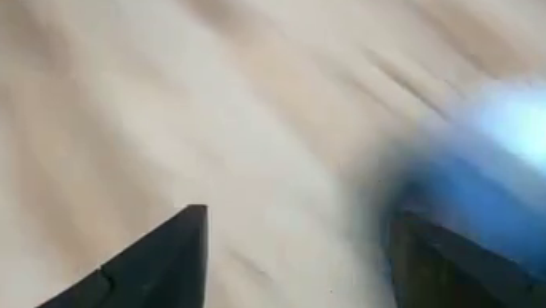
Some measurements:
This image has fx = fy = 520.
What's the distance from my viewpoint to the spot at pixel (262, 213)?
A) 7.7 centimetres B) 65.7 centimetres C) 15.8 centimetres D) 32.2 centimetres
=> D) 32.2 centimetres
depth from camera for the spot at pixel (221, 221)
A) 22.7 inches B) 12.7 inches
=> B) 12.7 inches
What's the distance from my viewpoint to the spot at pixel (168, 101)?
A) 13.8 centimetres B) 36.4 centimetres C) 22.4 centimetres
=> B) 36.4 centimetres
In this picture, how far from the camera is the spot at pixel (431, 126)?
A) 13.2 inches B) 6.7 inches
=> A) 13.2 inches
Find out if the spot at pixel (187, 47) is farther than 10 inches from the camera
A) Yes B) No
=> A) Yes
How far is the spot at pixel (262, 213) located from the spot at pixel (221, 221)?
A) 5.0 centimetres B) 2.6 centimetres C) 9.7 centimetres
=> B) 2.6 centimetres
